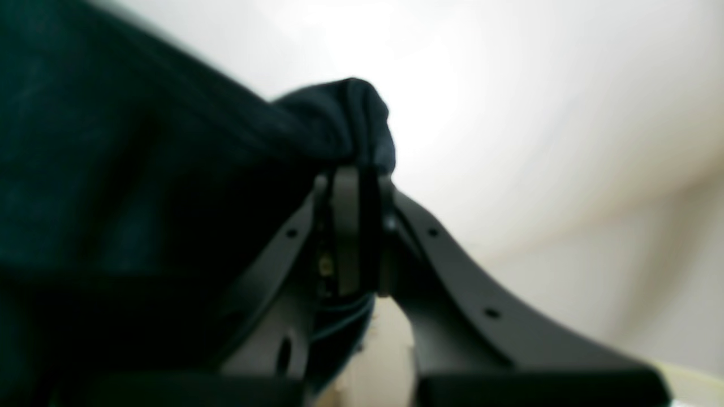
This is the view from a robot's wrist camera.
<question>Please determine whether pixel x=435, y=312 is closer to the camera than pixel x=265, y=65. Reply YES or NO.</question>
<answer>YES</answer>
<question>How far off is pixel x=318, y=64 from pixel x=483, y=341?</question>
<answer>roughly 61.2 cm</answer>
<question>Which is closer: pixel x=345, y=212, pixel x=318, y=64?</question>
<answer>pixel x=345, y=212</answer>
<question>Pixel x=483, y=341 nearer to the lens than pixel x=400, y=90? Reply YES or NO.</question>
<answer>YES</answer>
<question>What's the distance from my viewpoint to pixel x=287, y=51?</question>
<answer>roughly 56.2 cm</answer>
